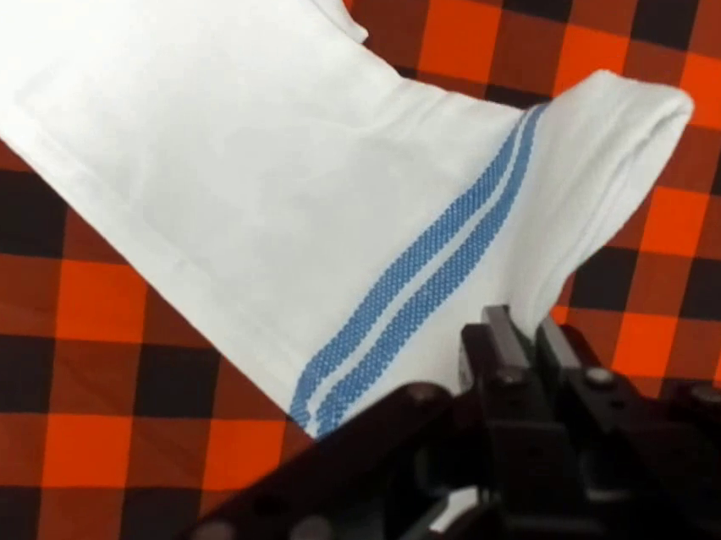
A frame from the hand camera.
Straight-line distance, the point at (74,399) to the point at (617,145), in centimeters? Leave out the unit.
29.3
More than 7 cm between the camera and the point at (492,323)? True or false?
True.
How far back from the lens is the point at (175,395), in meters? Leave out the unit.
0.340
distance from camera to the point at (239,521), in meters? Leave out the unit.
0.088
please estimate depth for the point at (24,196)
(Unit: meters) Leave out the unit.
0.311
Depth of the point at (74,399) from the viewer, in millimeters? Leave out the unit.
331
